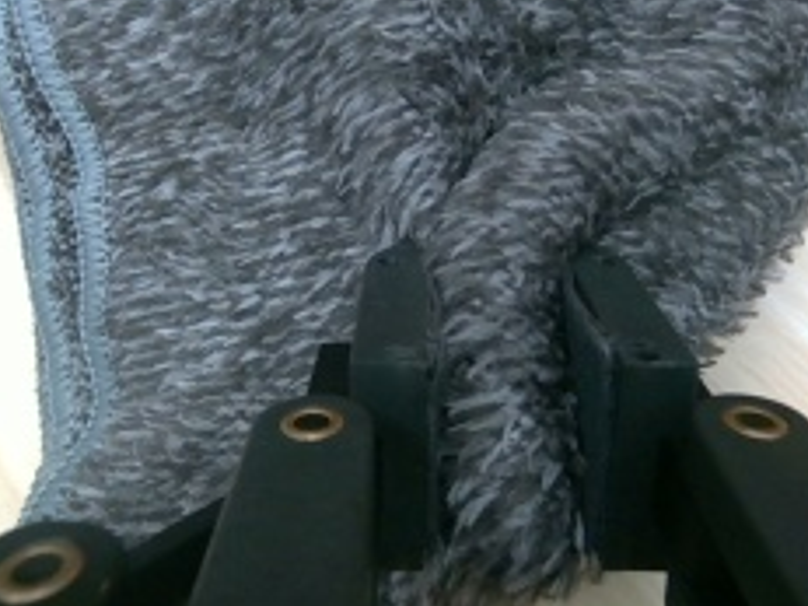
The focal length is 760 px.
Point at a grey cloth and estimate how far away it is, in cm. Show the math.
Position in the image: (501, 68)
Edge pixels: (30, 269), (795, 241)
Apparent size = √((795 − 30)² + (269 − 241)²) = 766 px
Real size ≈ 11.0 cm
Depth = focal length × real size ÷ apparent size = 760 × 11.0 ÷ 766 = 10.9 cm
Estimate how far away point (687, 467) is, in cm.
6.8
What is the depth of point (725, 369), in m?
0.136
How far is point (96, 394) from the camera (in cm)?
10.1
